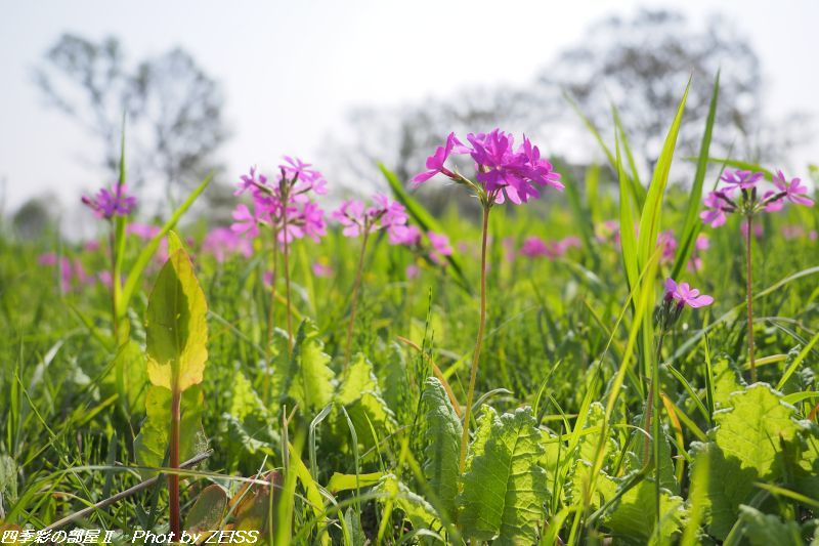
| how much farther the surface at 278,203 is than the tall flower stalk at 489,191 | 15 centimeters |
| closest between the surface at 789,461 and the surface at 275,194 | the surface at 789,461 |
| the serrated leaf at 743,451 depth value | 35 centimeters |
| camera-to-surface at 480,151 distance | 36 centimeters |
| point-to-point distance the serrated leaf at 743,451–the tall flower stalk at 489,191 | 16 centimeters |
